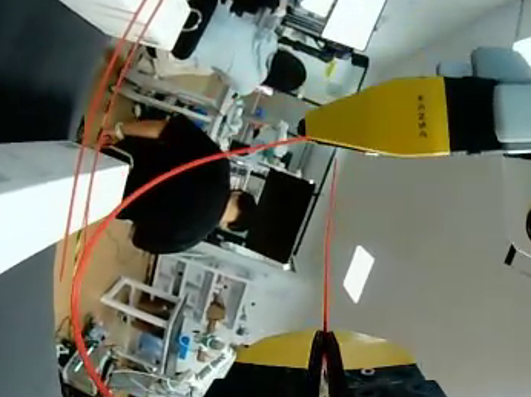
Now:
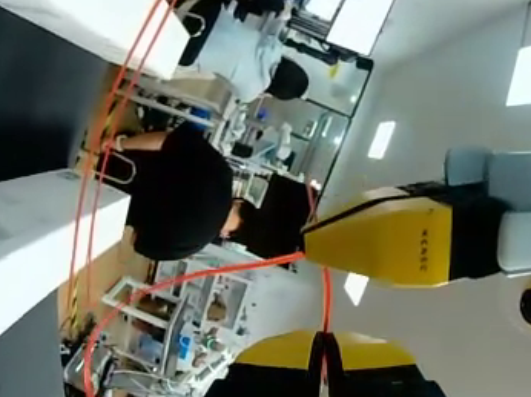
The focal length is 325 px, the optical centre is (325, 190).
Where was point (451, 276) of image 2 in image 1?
[452, 147]
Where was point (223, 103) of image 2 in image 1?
[220, 98]
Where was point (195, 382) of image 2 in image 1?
[195, 381]
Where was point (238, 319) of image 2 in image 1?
[238, 319]
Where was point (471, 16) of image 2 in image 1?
[466, 11]
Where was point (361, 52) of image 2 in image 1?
[356, 48]
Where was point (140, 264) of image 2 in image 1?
[139, 263]
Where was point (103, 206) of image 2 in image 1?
[102, 168]
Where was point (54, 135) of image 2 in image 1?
[55, 106]
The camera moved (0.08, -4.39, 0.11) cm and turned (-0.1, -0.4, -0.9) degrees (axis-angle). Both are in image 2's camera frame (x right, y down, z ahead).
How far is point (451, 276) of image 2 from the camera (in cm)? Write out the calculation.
Match in image 1: (452, 147)
Lens distortion: too large to triangulate
Estimated depth ~ 10.1 cm
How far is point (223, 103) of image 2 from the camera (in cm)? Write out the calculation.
Match in image 1: (220, 98)
Lens distortion: too large to triangulate
Estimated depth ~ 171.6 cm
